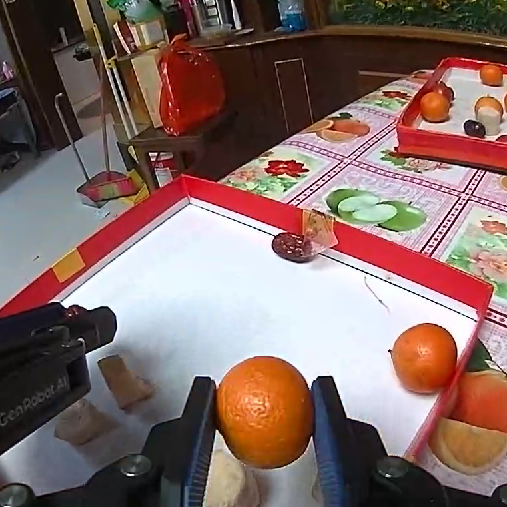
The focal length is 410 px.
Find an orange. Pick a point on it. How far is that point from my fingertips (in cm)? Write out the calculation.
Where the fingertips would meet: at (263, 400), depth: about 12.9 cm
Orange: at (263, 399), depth: about 10.5 cm
Forward = object depth - fingertip depth = 10.5 - 12.9 = -2.4 cm
Right of the fingertips: about 0.0 cm
Down from the fingertips: about -0.7 cm
Total distance = sqrt(forward^2 + right^2 + down^2) = sqrt((-2.4)^2 + 0.0^2 + (-0.7)^2) = 2.5 cm
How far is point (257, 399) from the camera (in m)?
0.105
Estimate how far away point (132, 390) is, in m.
0.201
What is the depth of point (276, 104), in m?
1.396
